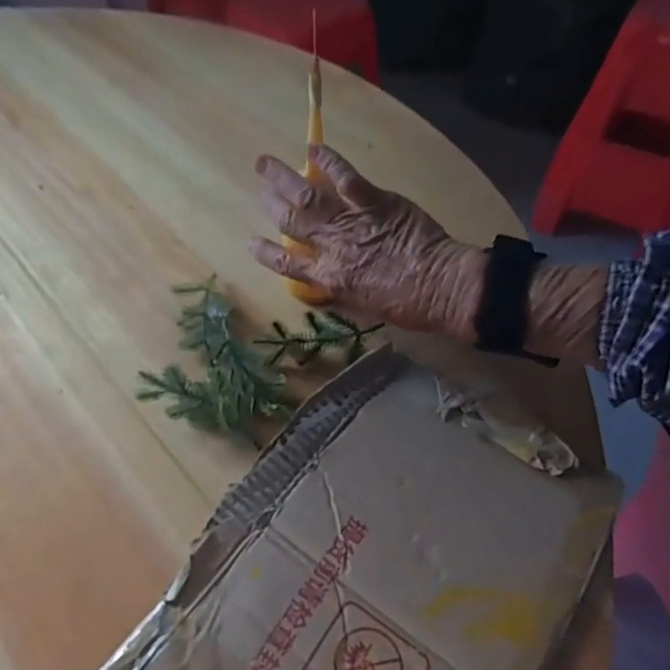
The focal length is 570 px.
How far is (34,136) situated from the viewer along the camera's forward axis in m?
0.595

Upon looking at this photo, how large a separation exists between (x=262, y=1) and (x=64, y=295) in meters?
1.223

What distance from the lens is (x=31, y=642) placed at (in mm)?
301

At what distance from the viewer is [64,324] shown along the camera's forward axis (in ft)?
1.452

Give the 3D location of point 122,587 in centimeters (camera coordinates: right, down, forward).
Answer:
(-12.0, 14.3, 32.1)

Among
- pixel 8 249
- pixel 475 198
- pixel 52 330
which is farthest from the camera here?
pixel 475 198

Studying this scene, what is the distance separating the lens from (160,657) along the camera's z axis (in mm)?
293

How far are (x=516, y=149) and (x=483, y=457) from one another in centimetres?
185.4

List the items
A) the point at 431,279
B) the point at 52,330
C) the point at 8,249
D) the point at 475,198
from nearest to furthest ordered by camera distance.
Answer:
1. the point at 431,279
2. the point at 52,330
3. the point at 8,249
4. the point at 475,198

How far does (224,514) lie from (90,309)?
214 millimetres

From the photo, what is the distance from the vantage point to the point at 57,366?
418 mm

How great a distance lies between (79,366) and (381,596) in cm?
26.8

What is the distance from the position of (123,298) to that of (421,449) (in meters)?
0.267

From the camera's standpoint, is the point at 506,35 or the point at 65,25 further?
the point at 506,35

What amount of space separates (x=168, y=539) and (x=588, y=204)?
1.476m

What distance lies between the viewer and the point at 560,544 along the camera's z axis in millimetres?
335

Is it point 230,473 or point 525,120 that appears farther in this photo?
point 525,120

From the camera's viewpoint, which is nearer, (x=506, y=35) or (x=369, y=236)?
(x=369, y=236)

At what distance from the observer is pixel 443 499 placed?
350 millimetres

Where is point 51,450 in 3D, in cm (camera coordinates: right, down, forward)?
(-18.9, 7.7, 37.8)

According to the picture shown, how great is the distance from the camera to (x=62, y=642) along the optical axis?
11.86 inches

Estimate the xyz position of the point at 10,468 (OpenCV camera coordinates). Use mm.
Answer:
(-212, 87, 370)

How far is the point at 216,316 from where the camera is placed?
1.390ft
